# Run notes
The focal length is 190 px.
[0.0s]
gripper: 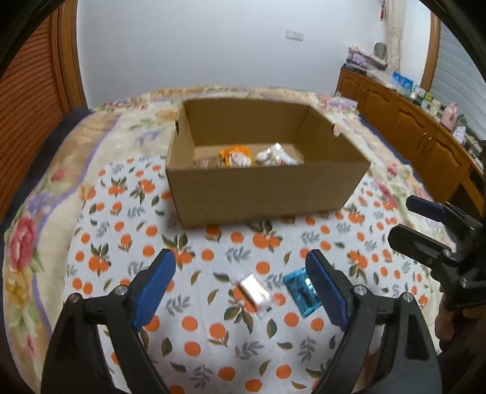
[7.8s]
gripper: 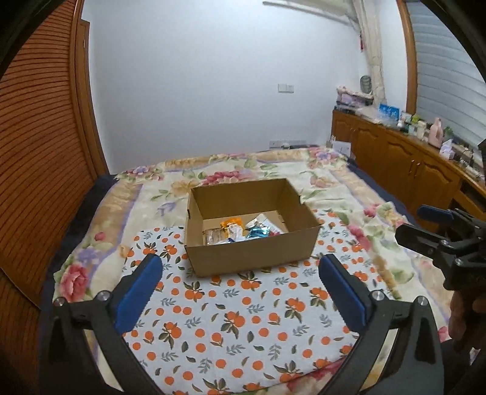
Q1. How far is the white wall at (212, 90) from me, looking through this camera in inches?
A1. 59.5 inches.

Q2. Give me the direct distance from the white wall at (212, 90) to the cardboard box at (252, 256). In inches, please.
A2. 64.1 inches.

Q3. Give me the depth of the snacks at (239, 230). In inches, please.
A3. 21.8 inches.

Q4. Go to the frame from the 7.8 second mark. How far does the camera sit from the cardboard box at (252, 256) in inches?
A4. 16.2 inches.

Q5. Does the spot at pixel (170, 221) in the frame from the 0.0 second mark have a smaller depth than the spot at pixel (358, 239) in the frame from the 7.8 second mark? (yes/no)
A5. Yes.

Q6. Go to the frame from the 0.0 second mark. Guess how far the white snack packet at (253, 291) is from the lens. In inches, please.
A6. 8.6 inches.

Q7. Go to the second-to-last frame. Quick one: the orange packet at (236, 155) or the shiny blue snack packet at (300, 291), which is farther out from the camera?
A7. The orange packet.

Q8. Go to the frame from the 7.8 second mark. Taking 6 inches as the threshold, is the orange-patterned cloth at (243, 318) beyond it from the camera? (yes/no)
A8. Yes.

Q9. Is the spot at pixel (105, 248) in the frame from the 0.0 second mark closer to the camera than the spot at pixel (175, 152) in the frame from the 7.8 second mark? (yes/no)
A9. Yes.

